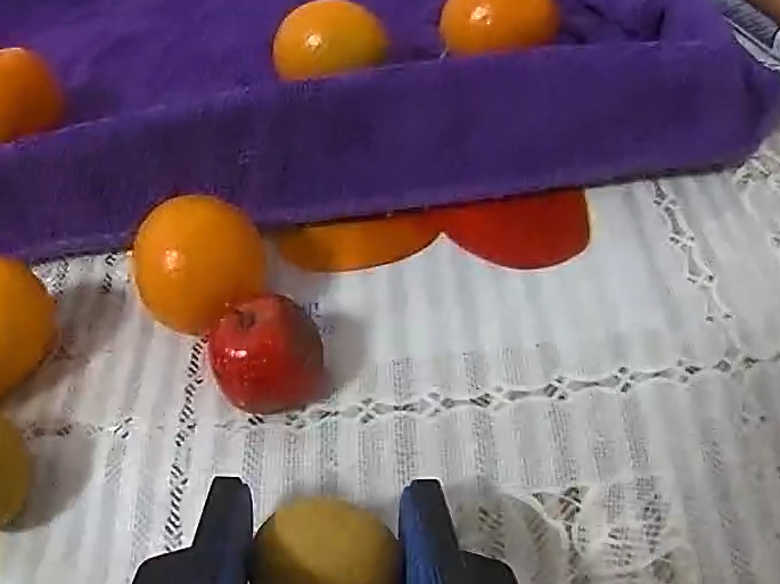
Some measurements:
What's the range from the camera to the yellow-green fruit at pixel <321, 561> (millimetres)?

107 millimetres, roughly.

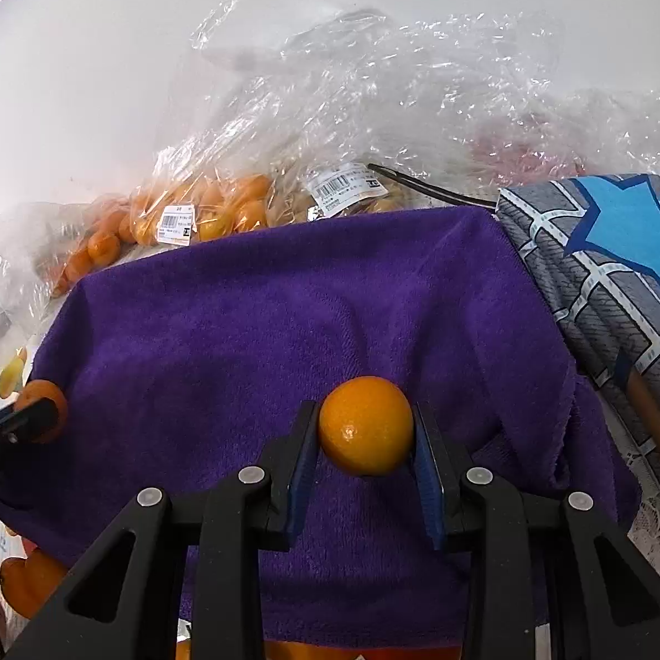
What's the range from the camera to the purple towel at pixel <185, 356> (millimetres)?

189 millimetres, roughly.

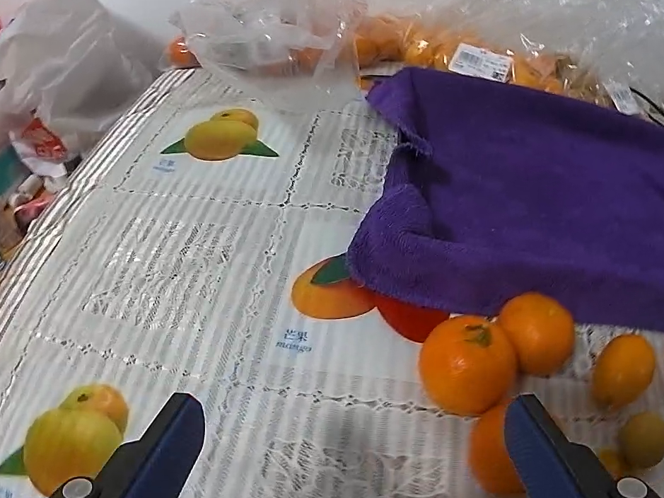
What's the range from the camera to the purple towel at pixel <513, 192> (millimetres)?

282 millimetres, roughly.

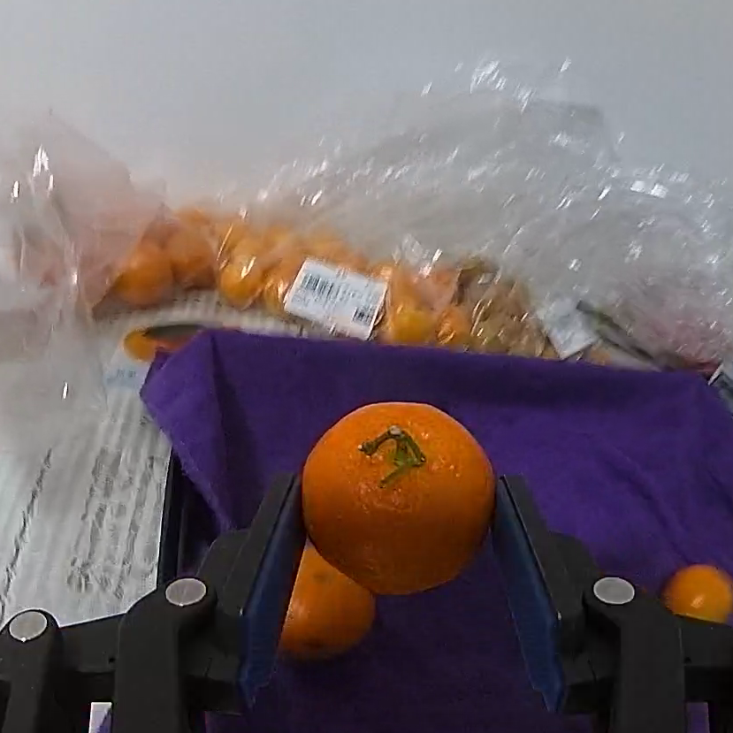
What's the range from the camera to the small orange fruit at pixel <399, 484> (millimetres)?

103 millimetres, roughly.

